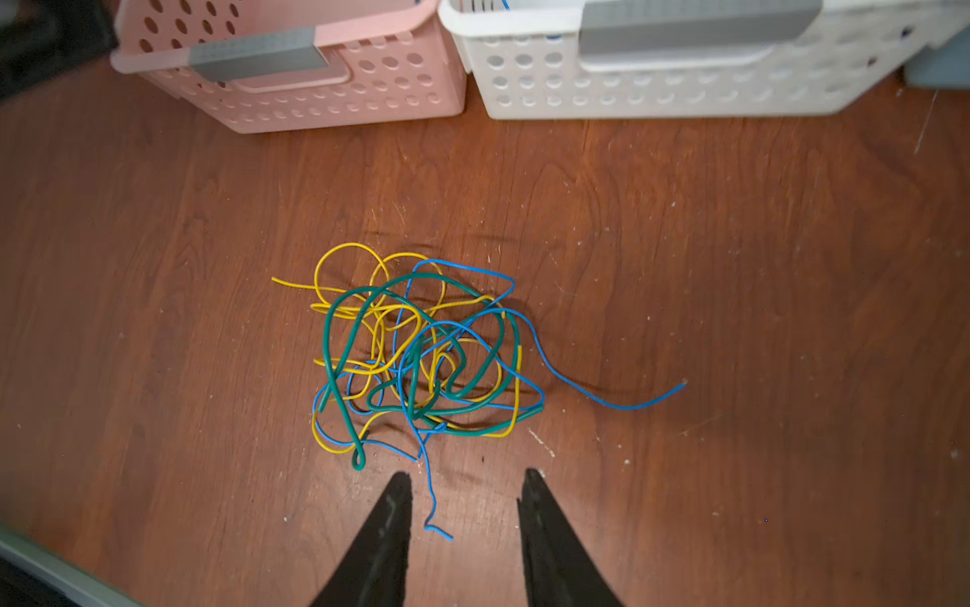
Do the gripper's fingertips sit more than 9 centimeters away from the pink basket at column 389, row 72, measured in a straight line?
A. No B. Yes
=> B.
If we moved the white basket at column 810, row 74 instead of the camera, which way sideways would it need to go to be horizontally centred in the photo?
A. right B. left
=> B.
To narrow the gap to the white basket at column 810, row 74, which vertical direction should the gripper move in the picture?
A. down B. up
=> B.
